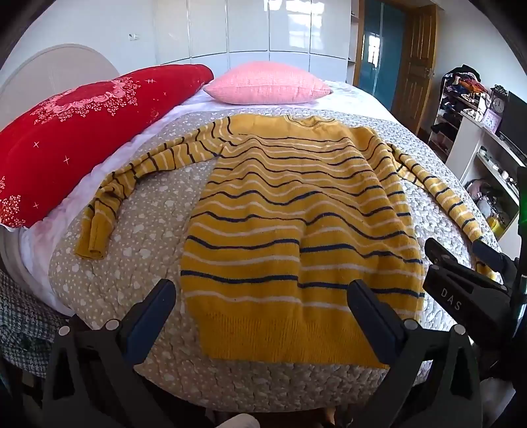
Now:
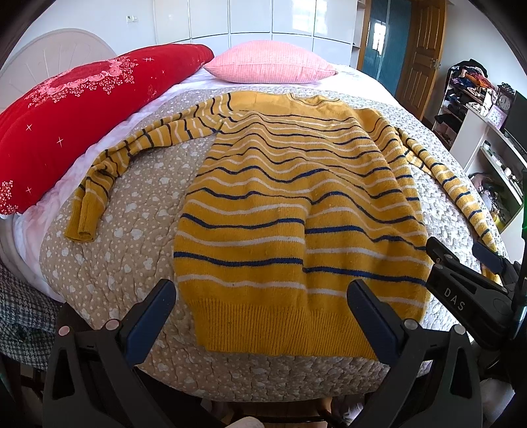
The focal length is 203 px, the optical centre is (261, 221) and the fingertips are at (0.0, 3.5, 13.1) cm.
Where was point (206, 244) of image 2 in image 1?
[210, 264]
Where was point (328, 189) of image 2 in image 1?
[321, 210]
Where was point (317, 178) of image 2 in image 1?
[311, 201]
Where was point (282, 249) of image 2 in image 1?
[279, 267]
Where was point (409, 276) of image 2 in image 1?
[399, 288]
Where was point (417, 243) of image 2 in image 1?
[406, 256]
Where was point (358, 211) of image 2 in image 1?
[350, 230]
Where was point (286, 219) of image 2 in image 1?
[282, 240]
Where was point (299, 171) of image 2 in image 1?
[295, 194]
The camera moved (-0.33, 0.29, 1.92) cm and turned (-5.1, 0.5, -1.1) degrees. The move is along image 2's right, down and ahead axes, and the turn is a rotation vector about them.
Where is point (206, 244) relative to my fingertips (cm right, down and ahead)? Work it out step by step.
In image 1: (210, 264)
Lens distortion: small
Without the rotation = (210, 264) rotated by (5.1, -0.5, 1.1) degrees = (208, 245)
Parallax in x = 208 - 206 = 2 px, too small to triangulate
Depth by eye ≈ 18.7 cm
Right of the camera ≈ -5.2 cm
Down from the camera ≈ 2.2 cm
From the fingertips = (right, down, depth) - fingertips = (-5.2, 2.2, 18.7) - (0.0, 3.5, 13.1) = (-5.2, -1.3, 5.6) cm
If I closed now, would that point be between the fingertips? no
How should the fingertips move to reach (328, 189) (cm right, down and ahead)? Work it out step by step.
In image 1: (321, 210)
Lens distortion: small
Without the rotation = (321, 210) rotated by (5.1, -0.5, 1.1) degrees = (320, 193)
Parallax in x = 320 - 328 = -8 px, too small to triangulate
Depth by eye ≈ 20.9 cm
Right of the camera ≈ 7.2 cm
Down from the camera ≈ -3.4 cm
From the fingertips = (right, down, depth) - fingertips = (7.2, -3.4, 20.9) - (0.0, 3.5, 13.1) = (7.2, -6.9, 7.8) cm
If I closed now, would that point be between the fingertips? no
